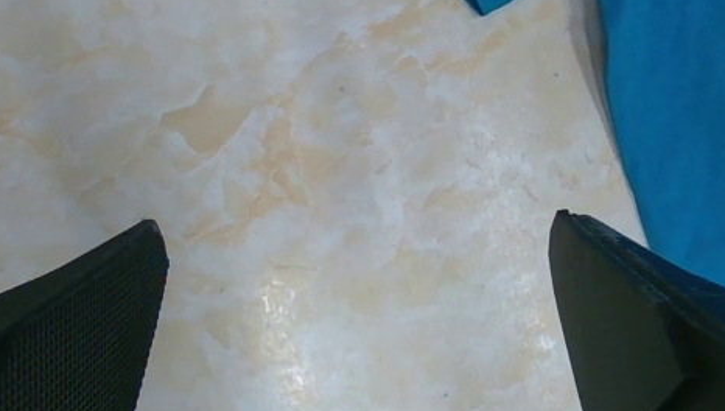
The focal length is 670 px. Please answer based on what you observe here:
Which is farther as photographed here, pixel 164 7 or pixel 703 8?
pixel 703 8

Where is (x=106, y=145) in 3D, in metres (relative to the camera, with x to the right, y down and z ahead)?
(-0.122, -0.029, 0.318)

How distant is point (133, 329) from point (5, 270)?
0.733ft

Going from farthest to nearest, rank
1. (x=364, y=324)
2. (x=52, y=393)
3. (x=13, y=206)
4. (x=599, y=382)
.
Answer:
(x=364, y=324)
(x=13, y=206)
(x=599, y=382)
(x=52, y=393)

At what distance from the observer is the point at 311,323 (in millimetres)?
343

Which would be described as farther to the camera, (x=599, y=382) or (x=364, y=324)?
(x=364, y=324)

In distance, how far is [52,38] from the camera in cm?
31.0

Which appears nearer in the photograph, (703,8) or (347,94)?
(347,94)

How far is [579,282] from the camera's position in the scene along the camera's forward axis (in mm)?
131

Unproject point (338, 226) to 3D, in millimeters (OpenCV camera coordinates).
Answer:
(-12, 10, 342)

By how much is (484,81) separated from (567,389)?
0.565 feet

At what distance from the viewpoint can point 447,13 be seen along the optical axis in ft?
1.133

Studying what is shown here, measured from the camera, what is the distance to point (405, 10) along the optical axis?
1.119ft

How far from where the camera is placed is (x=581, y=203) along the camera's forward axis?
1.203 ft

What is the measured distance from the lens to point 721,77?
1.234 ft

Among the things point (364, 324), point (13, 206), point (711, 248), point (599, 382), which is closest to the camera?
point (599, 382)

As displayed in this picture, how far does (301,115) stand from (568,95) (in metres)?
0.146

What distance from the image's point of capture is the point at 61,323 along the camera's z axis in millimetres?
97

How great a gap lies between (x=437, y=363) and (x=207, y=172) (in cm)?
15.3

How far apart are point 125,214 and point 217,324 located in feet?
0.227

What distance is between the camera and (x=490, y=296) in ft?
1.182

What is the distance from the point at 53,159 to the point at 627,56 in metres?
0.298

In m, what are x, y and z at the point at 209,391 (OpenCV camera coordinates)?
(-0.074, 0.090, 0.336)
